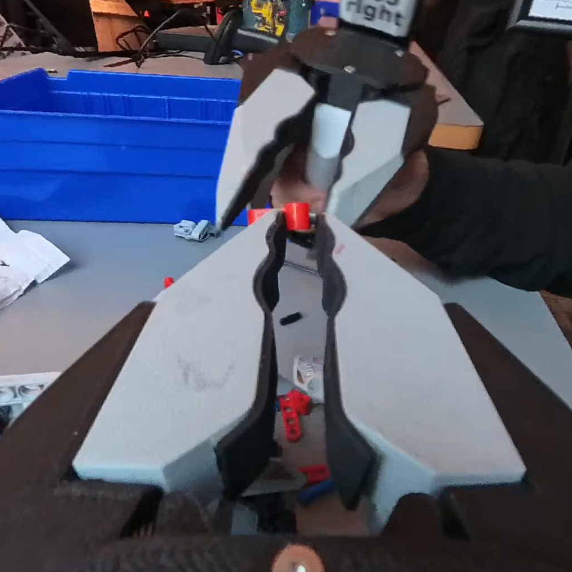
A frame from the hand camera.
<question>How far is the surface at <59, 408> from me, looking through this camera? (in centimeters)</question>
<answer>Looks like 7.6 cm.</answer>
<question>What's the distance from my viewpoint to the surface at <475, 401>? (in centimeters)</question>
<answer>The camera is 7.4 cm from the surface at <475, 401>.</answer>
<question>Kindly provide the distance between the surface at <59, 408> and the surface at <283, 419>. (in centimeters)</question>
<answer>Looks like 18.4 cm.</answer>
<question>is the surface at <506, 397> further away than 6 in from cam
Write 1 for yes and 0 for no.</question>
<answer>0</answer>
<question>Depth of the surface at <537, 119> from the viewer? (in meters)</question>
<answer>Looks like 1.024 m.</answer>
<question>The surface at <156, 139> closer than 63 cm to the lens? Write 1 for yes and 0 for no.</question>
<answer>1</answer>
